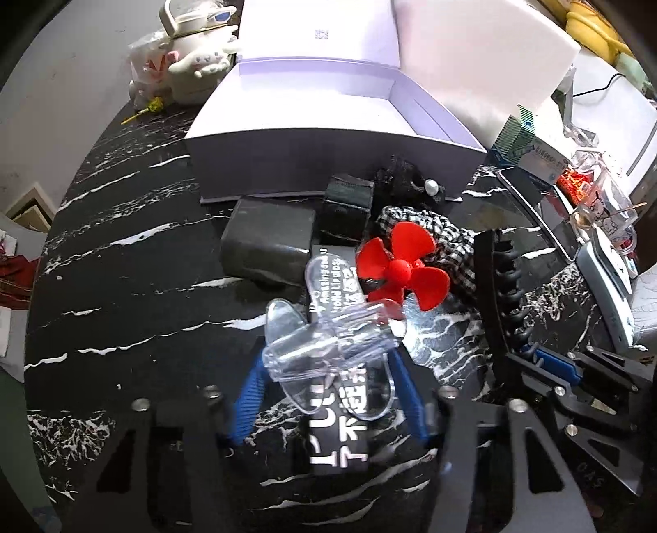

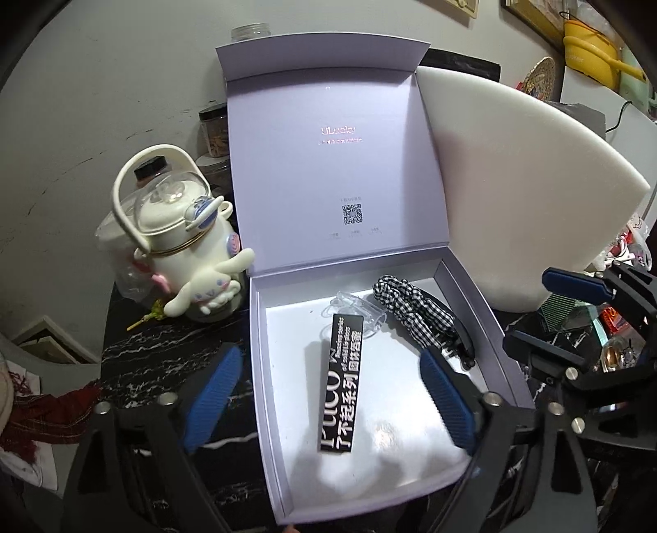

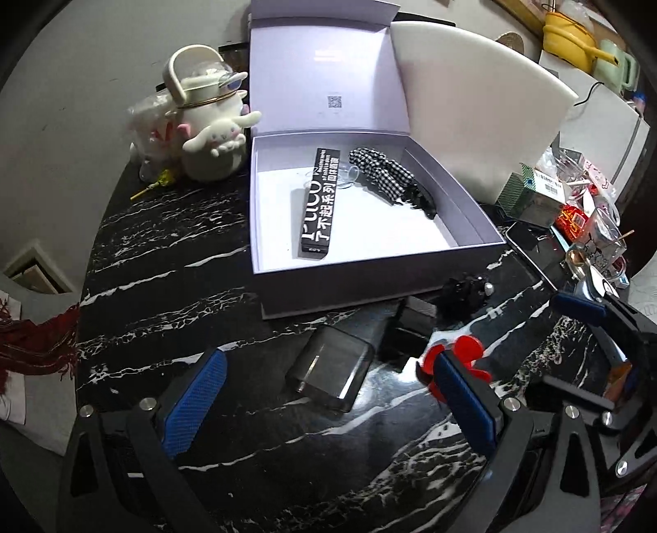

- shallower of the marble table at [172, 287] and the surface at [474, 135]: The marble table at [172, 287].
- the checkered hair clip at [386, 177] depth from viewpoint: 282 millimeters.
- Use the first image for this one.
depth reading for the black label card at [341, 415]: 97 millimeters.
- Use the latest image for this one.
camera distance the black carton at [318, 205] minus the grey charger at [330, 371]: 89 millimeters.
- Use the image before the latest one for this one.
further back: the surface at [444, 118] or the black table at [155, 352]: The black table at [155, 352].
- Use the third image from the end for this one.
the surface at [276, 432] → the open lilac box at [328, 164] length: 166 millimeters.
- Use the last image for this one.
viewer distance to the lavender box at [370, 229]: 264 millimeters.
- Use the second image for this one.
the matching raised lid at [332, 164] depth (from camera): 232 millimeters.
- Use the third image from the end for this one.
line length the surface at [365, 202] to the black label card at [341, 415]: 107 millimeters.
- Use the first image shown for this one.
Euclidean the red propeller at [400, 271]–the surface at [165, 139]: 293 millimeters.
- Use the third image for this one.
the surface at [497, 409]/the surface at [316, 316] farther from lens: The surface at [316, 316].
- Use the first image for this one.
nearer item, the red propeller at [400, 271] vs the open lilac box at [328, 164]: The red propeller.
